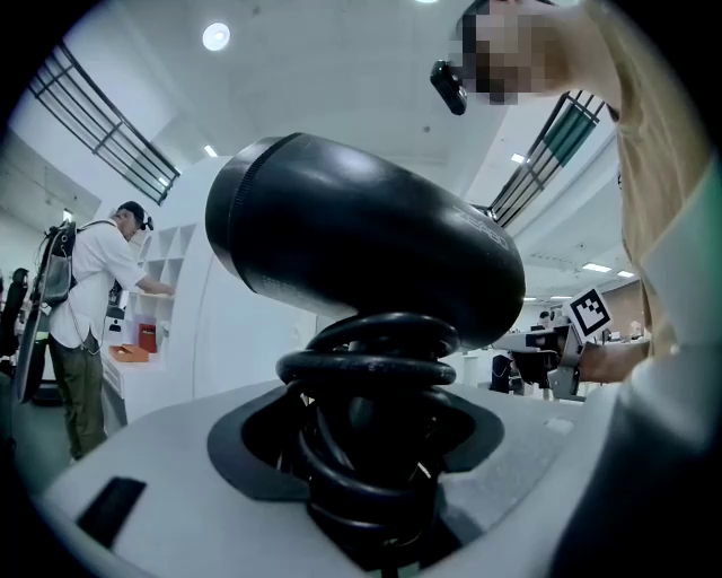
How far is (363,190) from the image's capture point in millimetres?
64

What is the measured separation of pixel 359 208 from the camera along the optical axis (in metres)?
0.06

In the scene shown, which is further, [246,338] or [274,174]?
[246,338]

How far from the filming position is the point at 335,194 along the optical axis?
62 mm

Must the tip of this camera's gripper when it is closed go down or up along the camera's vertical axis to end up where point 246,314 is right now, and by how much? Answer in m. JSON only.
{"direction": "down", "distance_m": 0.130}

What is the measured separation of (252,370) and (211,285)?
810 millimetres

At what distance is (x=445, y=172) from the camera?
3.70m

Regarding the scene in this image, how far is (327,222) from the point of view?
6.3 cm

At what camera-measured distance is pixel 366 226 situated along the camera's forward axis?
0.06 metres

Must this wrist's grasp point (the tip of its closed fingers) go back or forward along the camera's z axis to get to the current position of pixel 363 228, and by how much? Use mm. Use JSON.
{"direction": "back", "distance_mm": 46}

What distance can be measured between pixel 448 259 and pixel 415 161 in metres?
5.20

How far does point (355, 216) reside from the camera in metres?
0.06

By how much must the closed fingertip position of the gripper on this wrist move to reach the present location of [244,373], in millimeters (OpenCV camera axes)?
(-807, 527, 853)

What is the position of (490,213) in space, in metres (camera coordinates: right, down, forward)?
(2.659, -1.540, 2.842)

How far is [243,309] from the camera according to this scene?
108.0cm

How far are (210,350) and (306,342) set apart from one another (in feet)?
2.84

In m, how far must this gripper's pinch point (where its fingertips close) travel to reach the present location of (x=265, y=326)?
1.14

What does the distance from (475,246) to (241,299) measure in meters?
1.39

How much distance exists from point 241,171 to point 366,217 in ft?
0.21

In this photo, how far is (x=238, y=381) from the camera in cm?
94.9

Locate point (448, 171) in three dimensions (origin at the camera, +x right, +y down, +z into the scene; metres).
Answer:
(2.324, -3.130, 3.699)

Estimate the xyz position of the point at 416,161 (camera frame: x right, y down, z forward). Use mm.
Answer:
(1484, -3366, 3786)

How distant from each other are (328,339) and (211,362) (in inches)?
61.15

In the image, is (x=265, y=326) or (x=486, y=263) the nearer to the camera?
(x=486, y=263)

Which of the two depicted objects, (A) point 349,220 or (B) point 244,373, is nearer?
(A) point 349,220
